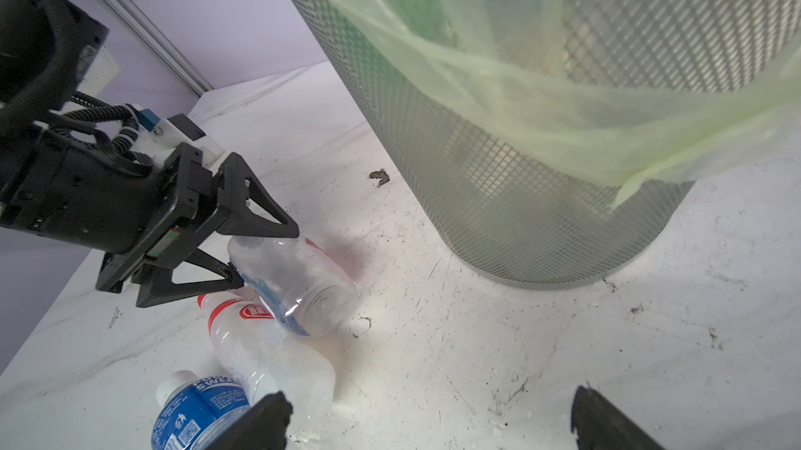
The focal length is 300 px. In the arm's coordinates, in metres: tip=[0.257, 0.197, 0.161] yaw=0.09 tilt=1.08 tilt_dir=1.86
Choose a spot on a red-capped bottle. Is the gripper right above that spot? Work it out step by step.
Red-capped bottle: at (242, 341)
Where the gripper would land: (498, 431)
Gap right in the picture ≈ -0.188 m
Gap up in the picture ≈ 0.056 m
Picture right, in the arm's axes = (cos(yaw), sin(yaw)) = (cos(0.09), sin(0.09)) = (0.996, 0.090)
Picture up, in the arm's axes = (-sin(yaw), cos(yaw)) = (-0.090, 0.996)
Move = gap right * picture right + gap up * picture up = -0.188 * (0.996, 0.090) + 0.056 * (-0.090, 0.996) = (-0.192, 0.039) m
Goal = tip + move = (0.257, 0.197) + (-0.192, 0.039) = (0.065, 0.236) m
Distance to move = sqrt((-0.192)^2 + 0.039^2) = 0.196 m
Lined up (within 0.02 m)? 0.196 >= 0.02, so no
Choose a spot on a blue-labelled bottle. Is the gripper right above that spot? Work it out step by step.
Blue-labelled bottle: at (196, 421)
Where the gripper would land: (498, 431)
Gap right in the picture ≈ -0.202 m
Gap up in the picture ≈ 0.004 m
Picture right, in the arm's axes = (cos(yaw), sin(yaw)) = (cos(0.09), sin(0.09)) = (0.996, 0.090)
Picture up, in the arm's axes = (-sin(yaw), cos(yaw)) = (-0.090, 0.996)
Move = gap right * picture right + gap up * picture up = -0.202 * (0.996, 0.090) + 0.004 * (-0.090, 0.996) = (-0.202, -0.014) m
Goal = tip + move = (0.257, 0.197) + (-0.202, -0.014) = (0.055, 0.183) m
Distance to move = sqrt((-0.202)^2 + (-0.014)^2) = 0.202 m
Lined up (within 0.02 m)? 0.202 >= 0.02, so no
